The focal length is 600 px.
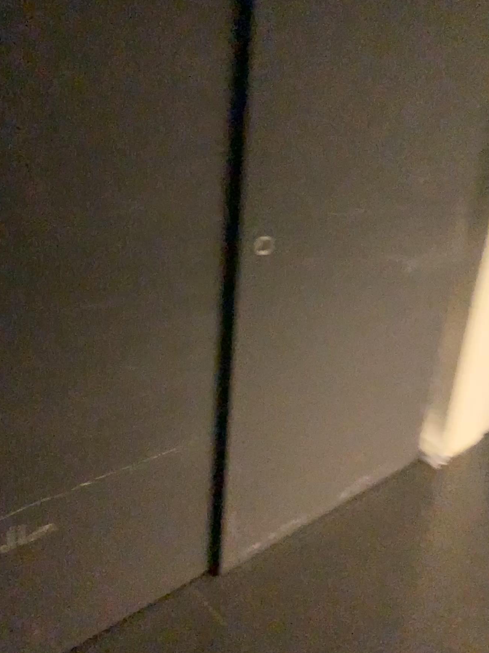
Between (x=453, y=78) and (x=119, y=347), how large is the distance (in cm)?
135

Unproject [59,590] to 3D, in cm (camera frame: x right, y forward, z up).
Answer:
(-47, 156, -67)

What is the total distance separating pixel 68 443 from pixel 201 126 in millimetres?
792

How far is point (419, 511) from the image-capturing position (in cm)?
223

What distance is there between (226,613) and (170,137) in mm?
1325

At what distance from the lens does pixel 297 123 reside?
4.91 ft

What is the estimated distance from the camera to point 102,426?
1470mm

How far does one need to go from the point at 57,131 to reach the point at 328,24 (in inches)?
29.3

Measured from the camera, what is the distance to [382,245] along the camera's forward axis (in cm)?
194

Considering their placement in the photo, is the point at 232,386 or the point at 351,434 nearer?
the point at 232,386

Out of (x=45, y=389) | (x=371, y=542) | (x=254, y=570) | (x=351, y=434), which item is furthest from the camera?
(x=351, y=434)

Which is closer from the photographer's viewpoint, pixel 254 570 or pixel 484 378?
pixel 254 570

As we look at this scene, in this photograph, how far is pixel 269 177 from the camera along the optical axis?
4.92ft

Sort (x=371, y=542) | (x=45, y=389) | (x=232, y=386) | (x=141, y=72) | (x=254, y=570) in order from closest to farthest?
(x=141, y=72), (x=45, y=389), (x=232, y=386), (x=254, y=570), (x=371, y=542)

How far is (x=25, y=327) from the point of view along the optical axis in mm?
1236

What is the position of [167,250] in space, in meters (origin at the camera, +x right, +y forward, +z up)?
(-0.18, 1.42, 0.18)

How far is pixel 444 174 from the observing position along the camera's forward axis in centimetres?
206

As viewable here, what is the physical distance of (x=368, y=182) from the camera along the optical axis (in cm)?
178

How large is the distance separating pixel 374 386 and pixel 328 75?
1.13 meters

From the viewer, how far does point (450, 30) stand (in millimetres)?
1782

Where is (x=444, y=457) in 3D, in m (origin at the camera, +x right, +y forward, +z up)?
(0.85, 2.57, -0.55)

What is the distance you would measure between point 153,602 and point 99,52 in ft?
4.85

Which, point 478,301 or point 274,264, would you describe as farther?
point 478,301
